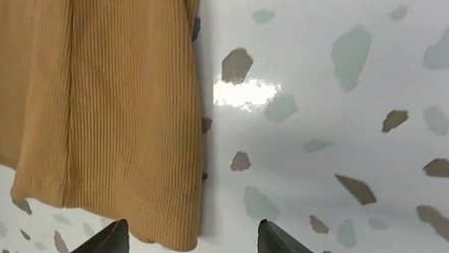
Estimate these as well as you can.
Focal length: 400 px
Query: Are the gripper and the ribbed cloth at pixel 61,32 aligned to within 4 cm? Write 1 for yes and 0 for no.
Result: 0
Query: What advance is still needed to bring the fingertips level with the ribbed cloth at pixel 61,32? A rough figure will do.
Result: 8 cm
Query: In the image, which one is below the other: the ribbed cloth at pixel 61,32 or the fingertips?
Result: the fingertips
